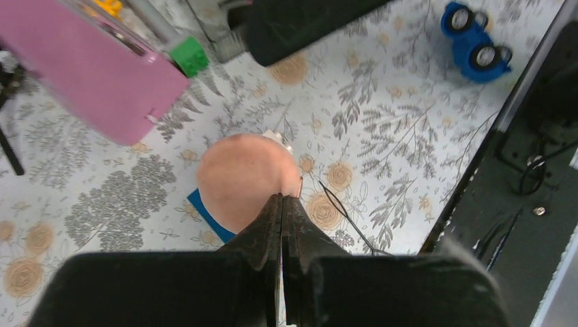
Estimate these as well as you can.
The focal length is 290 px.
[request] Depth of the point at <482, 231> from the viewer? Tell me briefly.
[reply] Around 31.3 cm.
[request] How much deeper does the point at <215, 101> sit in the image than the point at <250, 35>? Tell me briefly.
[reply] Close to 25.2 cm.
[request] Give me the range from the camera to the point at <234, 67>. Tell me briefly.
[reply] 34.5 cm from the camera.
